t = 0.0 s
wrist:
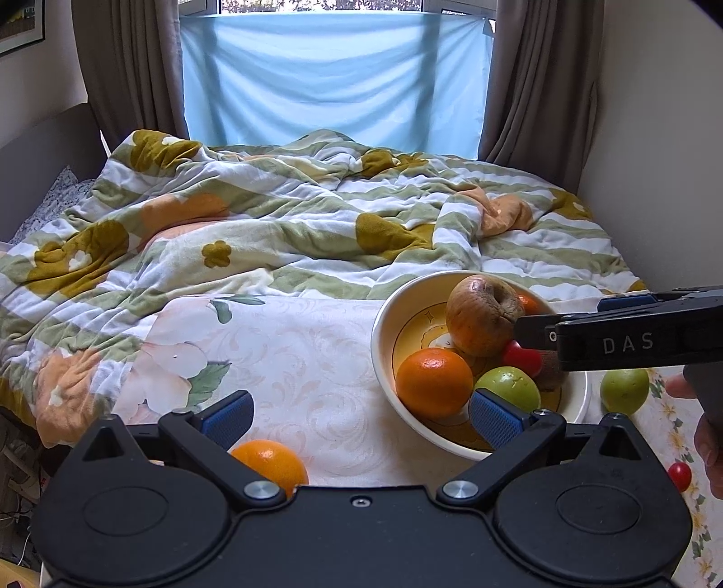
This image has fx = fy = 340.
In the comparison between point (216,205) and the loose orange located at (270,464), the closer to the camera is the loose orange located at (270,464).
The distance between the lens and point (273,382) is 27 cm.
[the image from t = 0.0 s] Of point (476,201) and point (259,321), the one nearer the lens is point (259,321).
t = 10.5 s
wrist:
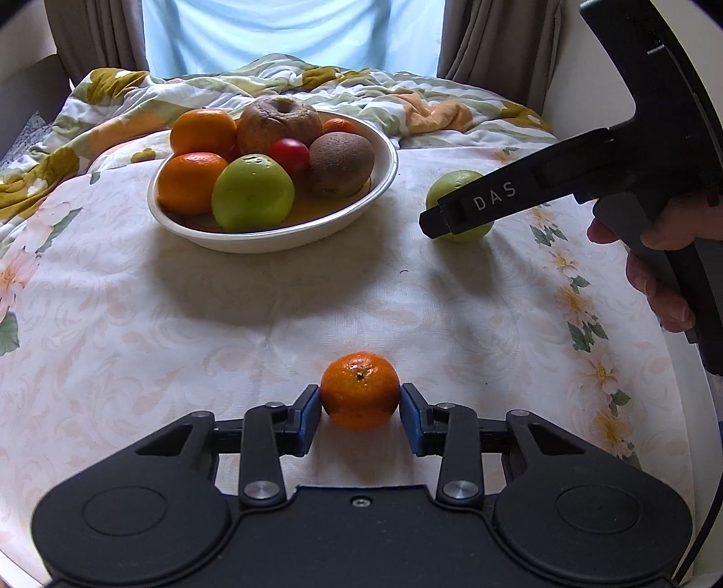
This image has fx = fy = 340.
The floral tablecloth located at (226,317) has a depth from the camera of 18 cm.
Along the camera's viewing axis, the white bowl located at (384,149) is 24 cm out.
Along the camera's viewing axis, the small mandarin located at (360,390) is 13 cm out.
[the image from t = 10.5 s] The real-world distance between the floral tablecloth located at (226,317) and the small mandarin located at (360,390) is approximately 10 cm.
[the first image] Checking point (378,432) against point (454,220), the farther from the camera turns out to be point (454,220).
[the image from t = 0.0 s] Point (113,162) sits 73 cm from the camera.
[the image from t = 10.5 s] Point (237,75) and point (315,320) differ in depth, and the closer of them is point (315,320).
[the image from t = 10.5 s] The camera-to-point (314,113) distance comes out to 23 cm.
